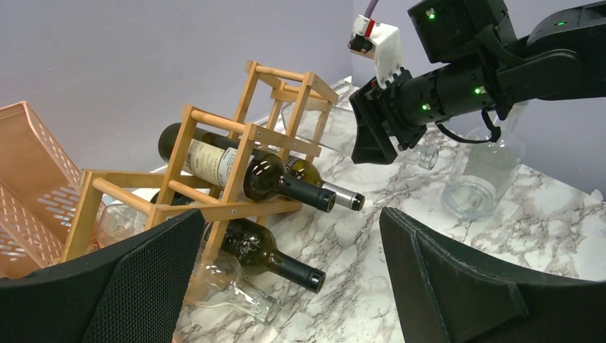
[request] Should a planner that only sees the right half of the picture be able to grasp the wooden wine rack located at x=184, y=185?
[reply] no
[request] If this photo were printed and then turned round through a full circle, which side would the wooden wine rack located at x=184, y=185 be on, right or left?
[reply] left
